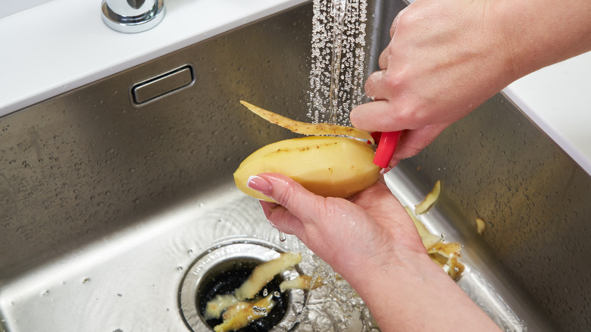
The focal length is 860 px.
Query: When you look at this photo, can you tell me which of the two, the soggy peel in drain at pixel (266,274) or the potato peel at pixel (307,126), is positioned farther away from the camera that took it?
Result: the soggy peel in drain
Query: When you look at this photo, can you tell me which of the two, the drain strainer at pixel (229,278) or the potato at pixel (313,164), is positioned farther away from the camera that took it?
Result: the drain strainer
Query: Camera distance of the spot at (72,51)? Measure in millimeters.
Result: approximately 716 millimetres
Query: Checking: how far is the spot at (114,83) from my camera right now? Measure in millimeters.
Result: approximately 721 millimetres
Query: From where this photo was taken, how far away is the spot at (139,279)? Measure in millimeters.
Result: approximately 811 millimetres
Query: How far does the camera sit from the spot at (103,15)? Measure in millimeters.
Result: approximately 736 millimetres
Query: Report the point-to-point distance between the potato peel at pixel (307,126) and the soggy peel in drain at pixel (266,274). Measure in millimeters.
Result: approximately 201 millimetres
